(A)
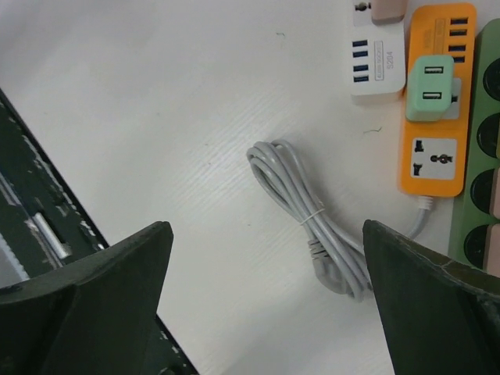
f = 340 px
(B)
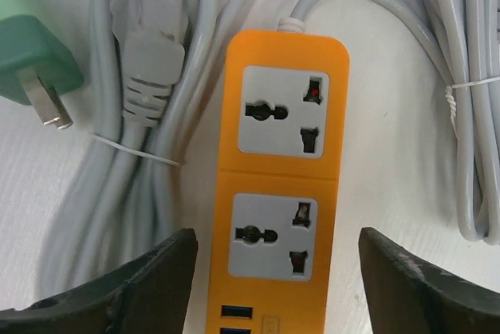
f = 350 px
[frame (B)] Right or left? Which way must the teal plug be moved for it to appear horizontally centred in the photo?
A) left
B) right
B
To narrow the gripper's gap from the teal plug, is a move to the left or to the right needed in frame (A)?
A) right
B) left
A
